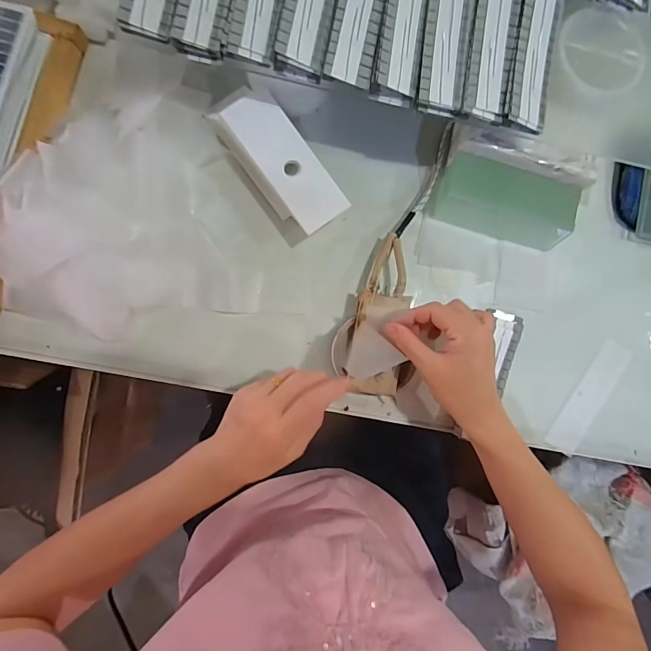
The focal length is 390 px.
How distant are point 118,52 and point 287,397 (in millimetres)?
420

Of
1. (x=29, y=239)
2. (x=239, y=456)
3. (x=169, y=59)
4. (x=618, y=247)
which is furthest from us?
(x=618, y=247)

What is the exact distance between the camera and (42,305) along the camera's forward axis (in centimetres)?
39.8

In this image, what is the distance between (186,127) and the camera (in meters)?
0.41

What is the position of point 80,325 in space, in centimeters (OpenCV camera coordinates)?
(-24.2, 0.1, 40.3)

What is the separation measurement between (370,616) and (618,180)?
51.3 cm

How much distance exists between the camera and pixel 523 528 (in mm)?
367

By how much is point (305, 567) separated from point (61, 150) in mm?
424

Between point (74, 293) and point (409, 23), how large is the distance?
39.9 cm

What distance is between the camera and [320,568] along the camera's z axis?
295 mm

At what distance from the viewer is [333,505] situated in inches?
16.86

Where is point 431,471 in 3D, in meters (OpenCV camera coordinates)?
(0.158, 0.217, 0.574)

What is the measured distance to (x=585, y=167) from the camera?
385 millimetres

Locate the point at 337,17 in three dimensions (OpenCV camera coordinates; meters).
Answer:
(0.012, -0.268, 0.345)

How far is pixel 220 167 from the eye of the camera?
1.394 ft

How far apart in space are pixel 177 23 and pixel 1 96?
0.609 ft

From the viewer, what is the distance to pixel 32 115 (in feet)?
1.34

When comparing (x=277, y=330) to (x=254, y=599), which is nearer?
(x=254, y=599)

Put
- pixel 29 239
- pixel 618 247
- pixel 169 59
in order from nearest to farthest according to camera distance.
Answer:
pixel 29 239 → pixel 169 59 → pixel 618 247

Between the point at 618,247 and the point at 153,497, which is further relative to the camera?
the point at 618,247

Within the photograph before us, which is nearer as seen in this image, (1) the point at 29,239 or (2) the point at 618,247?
(1) the point at 29,239

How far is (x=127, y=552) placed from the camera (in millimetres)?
323

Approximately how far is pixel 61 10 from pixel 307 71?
287mm
